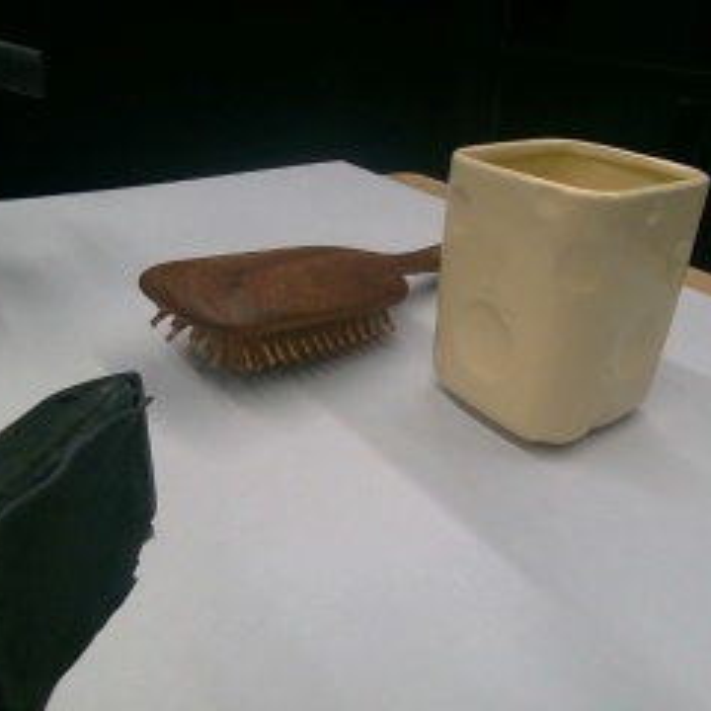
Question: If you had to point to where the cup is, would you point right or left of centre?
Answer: right

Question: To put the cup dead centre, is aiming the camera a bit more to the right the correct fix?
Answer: yes

